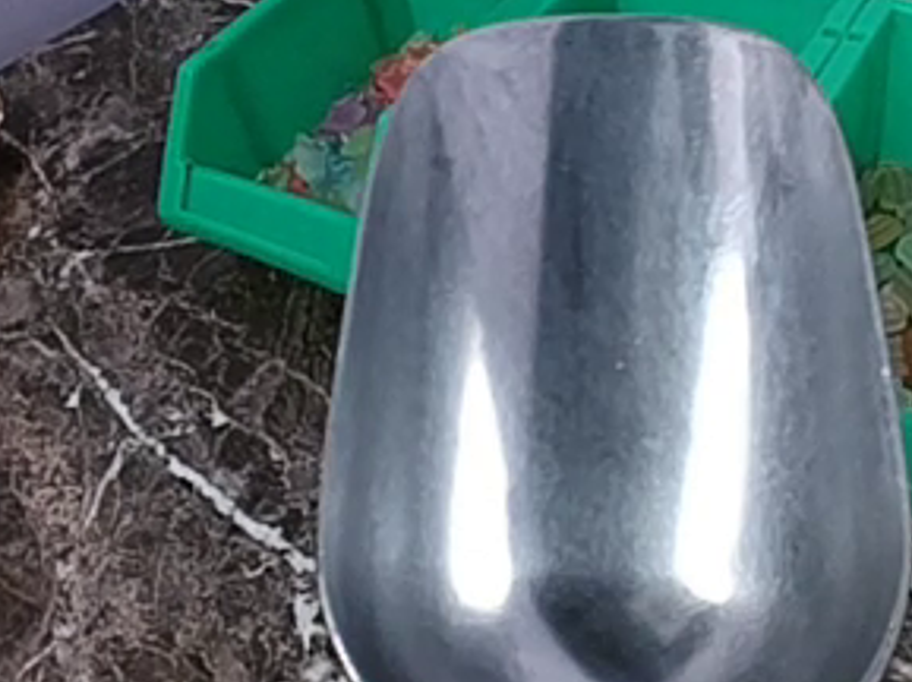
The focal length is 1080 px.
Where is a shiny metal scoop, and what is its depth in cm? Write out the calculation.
Position in the image: (616, 509)
Edge pixels: (323, 547), (907, 547)
Size in the image = 907 - 323 = 584 px
Physical size ≈ 5.6 cm
Distance = focal length * physical size / size in the image = 1080 * 5.6 / 584 = 10.4 cm
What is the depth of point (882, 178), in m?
0.419
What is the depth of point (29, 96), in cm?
56.6
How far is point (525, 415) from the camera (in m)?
0.110
